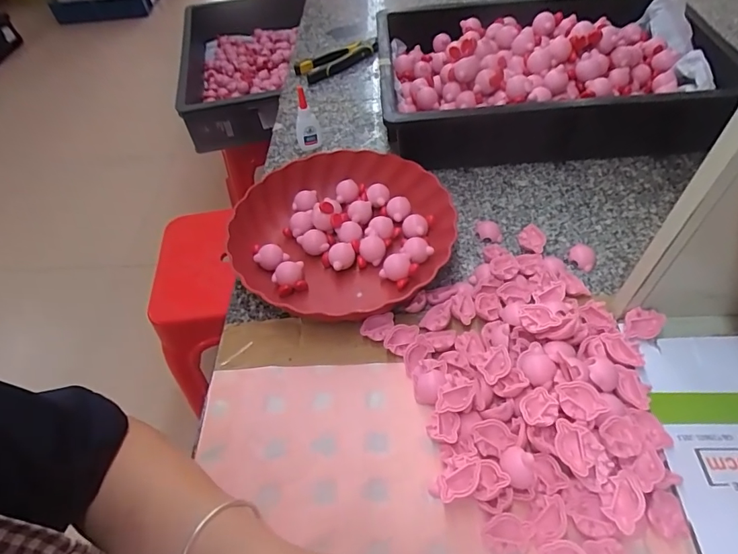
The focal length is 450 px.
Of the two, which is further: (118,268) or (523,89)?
(118,268)

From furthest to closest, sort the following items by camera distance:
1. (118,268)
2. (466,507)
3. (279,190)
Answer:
(118,268)
(279,190)
(466,507)

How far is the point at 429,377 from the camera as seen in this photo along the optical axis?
0.389 m

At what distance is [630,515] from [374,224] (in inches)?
13.48

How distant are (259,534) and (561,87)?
567mm

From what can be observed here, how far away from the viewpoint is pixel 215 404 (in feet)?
1.323

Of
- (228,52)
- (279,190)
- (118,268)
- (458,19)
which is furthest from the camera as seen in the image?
(118,268)

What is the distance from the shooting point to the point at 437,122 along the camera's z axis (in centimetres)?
51.6

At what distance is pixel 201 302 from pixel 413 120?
499 millimetres

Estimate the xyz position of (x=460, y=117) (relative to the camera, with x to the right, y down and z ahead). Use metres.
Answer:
(0.104, -0.181, 0.513)

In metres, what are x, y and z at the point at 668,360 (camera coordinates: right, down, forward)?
(0.253, 0.071, 0.382)

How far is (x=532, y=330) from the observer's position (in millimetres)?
395

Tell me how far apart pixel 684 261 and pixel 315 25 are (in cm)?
80.3

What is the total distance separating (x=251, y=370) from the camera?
422 mm

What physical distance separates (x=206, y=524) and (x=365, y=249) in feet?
0.964

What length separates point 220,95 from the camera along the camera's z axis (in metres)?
1.099

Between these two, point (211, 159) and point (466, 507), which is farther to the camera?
point (211, 159)

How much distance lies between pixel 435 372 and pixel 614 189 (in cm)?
34.5

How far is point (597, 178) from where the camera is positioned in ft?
1.859

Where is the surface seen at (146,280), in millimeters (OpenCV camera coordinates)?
(-758, 13, 1542)

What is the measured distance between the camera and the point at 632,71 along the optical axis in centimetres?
59.2

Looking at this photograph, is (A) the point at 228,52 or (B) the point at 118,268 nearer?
(A) the point at 228,52

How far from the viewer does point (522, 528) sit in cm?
32.2
